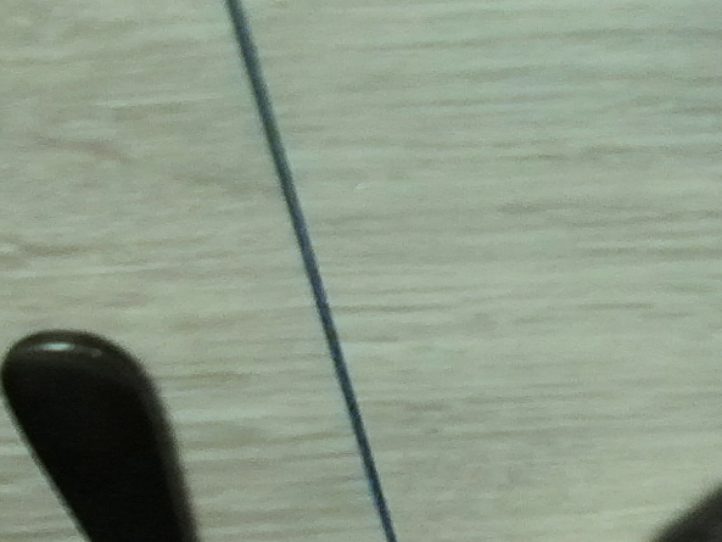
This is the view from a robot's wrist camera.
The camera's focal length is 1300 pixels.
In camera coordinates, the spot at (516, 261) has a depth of nineteen centimetres.
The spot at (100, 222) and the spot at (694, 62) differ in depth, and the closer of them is the spot at (694, 62).
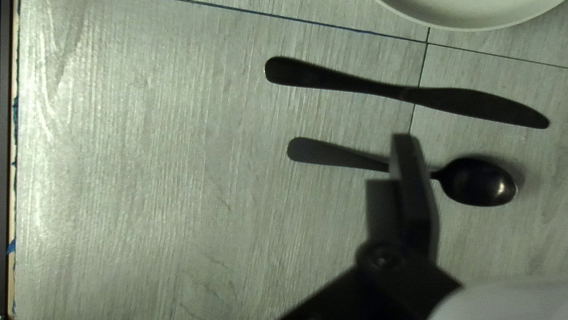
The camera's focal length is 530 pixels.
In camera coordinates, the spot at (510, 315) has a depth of seven centimetres.
